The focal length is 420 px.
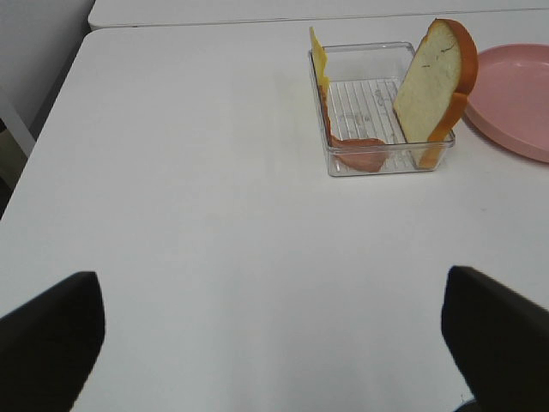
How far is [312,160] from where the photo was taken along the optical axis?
492 millimetres

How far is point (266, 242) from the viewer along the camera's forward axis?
42.2 cm

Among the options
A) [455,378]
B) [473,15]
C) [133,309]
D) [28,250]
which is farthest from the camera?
[473,15]

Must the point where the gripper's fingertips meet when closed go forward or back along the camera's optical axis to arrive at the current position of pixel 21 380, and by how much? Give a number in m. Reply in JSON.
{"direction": "back", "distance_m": 0.037}

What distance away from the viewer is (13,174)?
1.788 ft

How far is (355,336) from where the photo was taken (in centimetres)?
35.9

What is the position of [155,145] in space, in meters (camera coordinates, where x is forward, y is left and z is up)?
(0.514, 0.142, 0.050)

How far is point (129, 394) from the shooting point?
334mm

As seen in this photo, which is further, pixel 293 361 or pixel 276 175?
pixel 276 175

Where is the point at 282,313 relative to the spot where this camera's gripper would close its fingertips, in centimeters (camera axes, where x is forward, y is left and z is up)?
(25.2, -0.9, -8.0)

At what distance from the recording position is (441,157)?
1.506 feet

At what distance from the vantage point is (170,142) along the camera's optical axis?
517mm

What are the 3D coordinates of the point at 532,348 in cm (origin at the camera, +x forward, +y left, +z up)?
(8.5, -5.2, -3.2)

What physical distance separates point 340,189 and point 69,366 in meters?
0.38

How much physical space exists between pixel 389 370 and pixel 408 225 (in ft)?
0.48

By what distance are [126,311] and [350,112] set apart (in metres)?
0.35

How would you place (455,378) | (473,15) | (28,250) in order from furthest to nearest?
(473,15), (28,250), (455,378)

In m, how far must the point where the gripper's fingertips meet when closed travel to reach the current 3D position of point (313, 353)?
0.26

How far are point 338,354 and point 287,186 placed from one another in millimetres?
186

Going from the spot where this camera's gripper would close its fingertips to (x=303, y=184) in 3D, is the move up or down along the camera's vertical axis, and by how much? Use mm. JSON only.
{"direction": "up", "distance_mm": 35}

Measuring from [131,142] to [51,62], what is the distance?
0.24 m

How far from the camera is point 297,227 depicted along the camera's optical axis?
432 millimetres

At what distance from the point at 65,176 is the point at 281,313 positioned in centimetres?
29.4

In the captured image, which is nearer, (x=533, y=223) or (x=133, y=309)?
(x=133, y=309)

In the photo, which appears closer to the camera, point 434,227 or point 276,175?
point 434,227

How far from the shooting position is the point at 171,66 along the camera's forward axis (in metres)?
0.62

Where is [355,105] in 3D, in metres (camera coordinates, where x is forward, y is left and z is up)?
(0.555, -0.108, 0.107)
